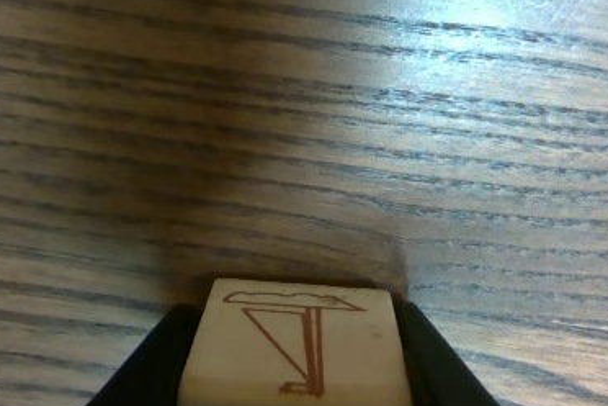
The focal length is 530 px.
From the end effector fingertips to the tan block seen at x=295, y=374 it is two centimetres.
